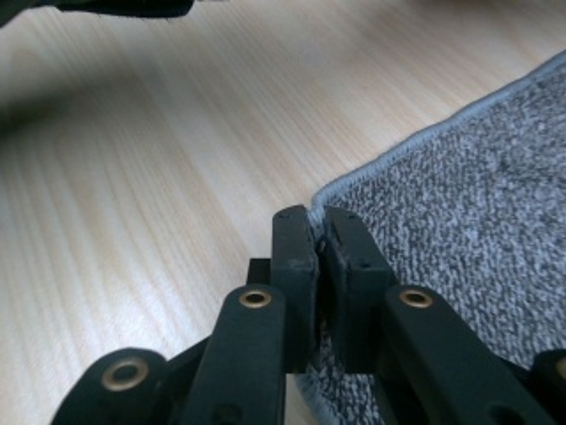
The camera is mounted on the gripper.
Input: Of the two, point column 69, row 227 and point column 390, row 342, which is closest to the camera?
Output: It's point column 390, row 342.
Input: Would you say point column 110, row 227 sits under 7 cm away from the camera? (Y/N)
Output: N
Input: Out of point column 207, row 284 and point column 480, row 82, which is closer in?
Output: Point column 207, row 284 is the nearer one.
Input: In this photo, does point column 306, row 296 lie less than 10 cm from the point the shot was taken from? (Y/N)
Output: Y
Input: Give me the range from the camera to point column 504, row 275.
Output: Around 9 cm.
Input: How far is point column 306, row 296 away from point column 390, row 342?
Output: I'd say 2 cm.
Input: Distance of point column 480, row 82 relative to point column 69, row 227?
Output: It comes to 16 cm.
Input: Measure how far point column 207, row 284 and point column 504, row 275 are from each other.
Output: It's about 8 cm.
